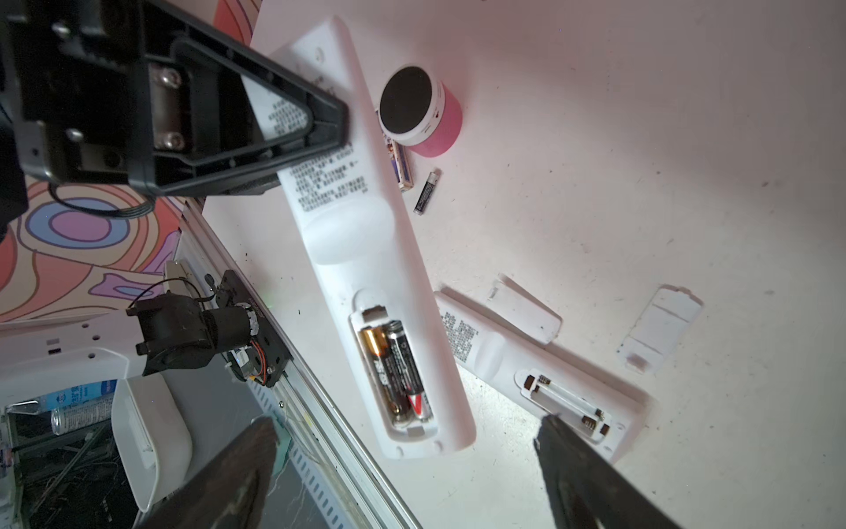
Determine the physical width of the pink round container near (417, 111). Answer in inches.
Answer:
3
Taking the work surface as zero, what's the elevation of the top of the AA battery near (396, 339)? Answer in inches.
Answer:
7
